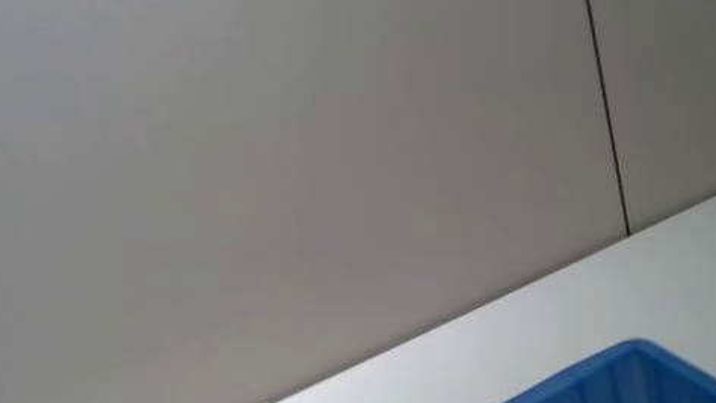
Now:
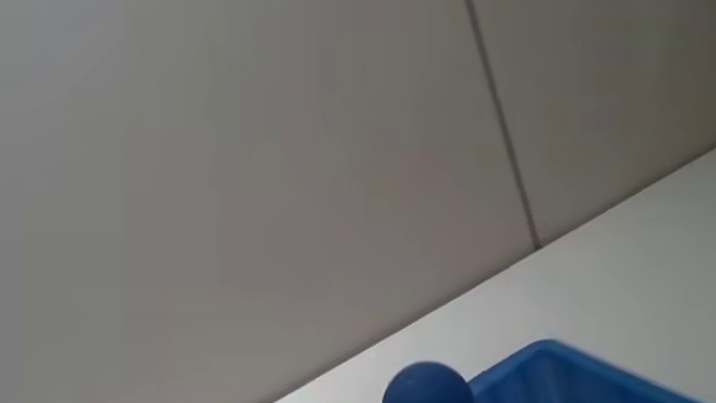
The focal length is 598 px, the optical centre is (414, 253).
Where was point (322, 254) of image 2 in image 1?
[413, 229]
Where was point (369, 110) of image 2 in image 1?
[470, 88]
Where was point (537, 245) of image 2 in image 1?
[628, 231]
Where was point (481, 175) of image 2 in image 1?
[578, 158]
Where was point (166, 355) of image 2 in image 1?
[262, 316]
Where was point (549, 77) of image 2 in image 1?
[659, 58]
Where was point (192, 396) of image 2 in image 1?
[283, 355]
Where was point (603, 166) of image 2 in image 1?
[709, 154]
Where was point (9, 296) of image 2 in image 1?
[128, 252]
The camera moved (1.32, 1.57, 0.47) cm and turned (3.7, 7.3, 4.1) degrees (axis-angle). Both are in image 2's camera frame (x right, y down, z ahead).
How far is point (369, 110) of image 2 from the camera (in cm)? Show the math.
In image 1: (470, 88)
Lens distortion: small
With the camera's turn undone = (470, 88) rotated by (-3.7, -7.3, -4.1) degrees = (383, 128)
Disparity in y = 128 - 110 = 18 px
Pixels from centre = 128 - 253 = -125 px
Depth = (focal length * move down - pixels from centre * move ahead) / disparity = (598 * 1.57 - (-125) * 0.47) / 18 = (938.86 - (-58.75)) / 18 = 997.61 / 18 = 55.4 cm
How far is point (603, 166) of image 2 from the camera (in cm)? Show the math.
In image 1: (709, 154)
Lens distortion: small
With the camera's turn undone = (709, 154) rotated by (-3.7, -7.3, -4.1) degrees = (611, 180)
Disparity in y = 180 - 166 = 14 px
Pixels from centre = 180 - 253 = -73 px
Depth = (focal length * move down - pixels from centre * move ahead) / disparity = (598 * 1.57 - (-73) * 0.47) / 14 = (938.86 - (-34.31)) / 14 = 973.17 / 14 = 69.5 cm
